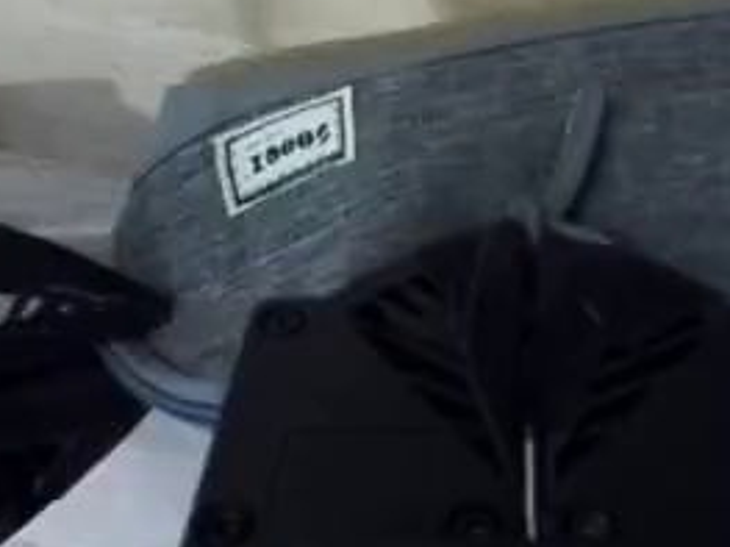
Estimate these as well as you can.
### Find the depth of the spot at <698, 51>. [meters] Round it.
Around 0.21 m.

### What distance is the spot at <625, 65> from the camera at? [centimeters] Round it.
That's 21 cm.

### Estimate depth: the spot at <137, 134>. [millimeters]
Estimated at 295 mm.

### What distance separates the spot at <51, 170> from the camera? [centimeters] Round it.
30 cm, roughly.

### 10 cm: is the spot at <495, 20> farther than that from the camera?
Yes.

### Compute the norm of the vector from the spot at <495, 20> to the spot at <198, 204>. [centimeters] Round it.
roughly 9 cm

